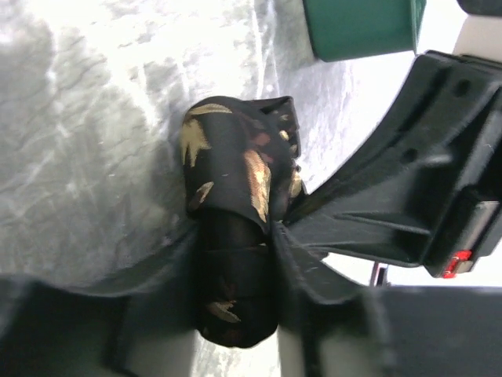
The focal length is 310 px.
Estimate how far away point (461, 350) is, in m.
0.030
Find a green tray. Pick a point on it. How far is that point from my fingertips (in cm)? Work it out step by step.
Where the fingertips would meet: at (237, 227), depth ≈ 14.9 cm
Green tray: at (347, 29), depth ≈ 25.4 cm
Ahead = object depth - fingertip depth = 25.4 - 14.9 = 10.5 cm
Right of the fingertips ≈ 8.8 cm
Down from the fingertips ≈ -15.2 cm
Total distance = sqrt(ahead^2 + right^2 + down^2) = sqrt(10.5^2 + 8.8^2 + (-15.2)^2) = 20.5 cm
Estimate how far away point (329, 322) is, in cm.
4.8
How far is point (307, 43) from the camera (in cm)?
27.2
